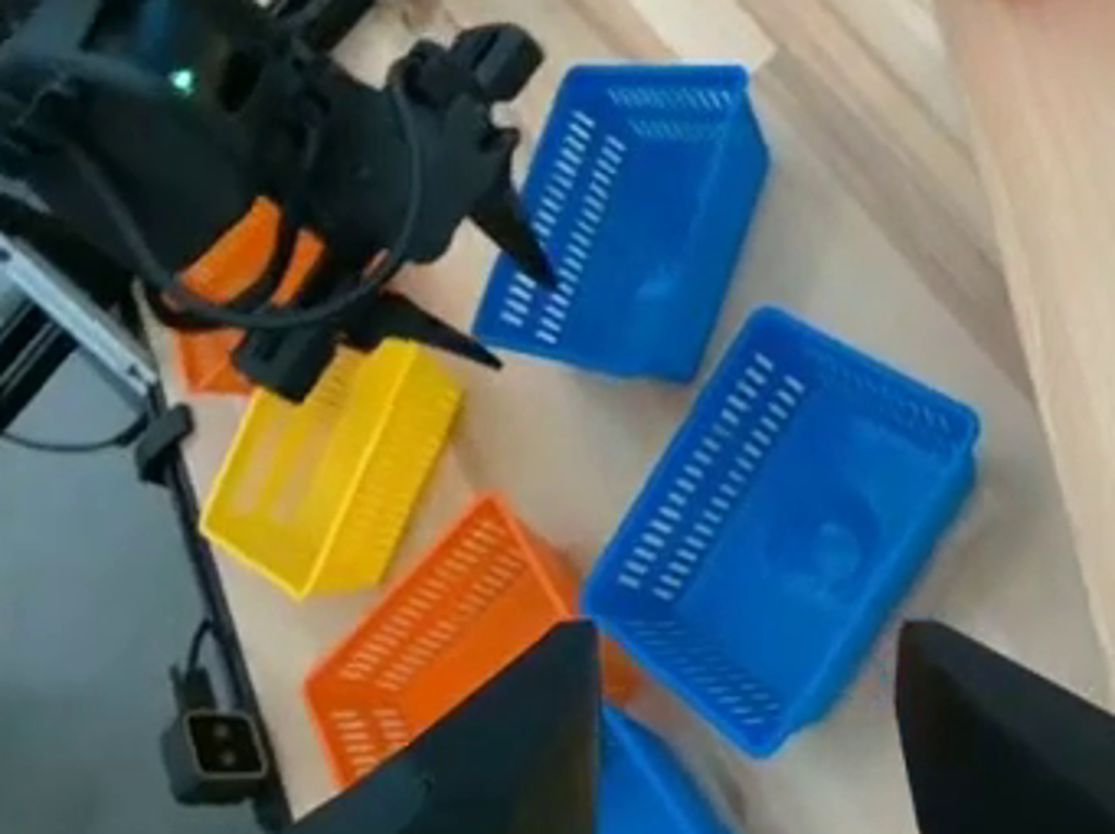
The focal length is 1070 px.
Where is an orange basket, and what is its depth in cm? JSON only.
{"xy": [462, 616], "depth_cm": 54.5}
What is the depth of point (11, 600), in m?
2.294
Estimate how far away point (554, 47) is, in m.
0.638
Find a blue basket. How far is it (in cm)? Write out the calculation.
Position in the image: (652, 158)
Endpoints: (579, 365), (685, 66)
Apparent size = √((685 − 579)² + (365 − 66)²) = 317 px
Real size ≈ 15.7 cm
Distance = focal length × real size / apparent size = 1070 × 15.7 / 317 = 53.0 cm
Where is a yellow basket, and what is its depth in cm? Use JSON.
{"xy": [377, 443], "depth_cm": 55.1}
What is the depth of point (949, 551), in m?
0.437
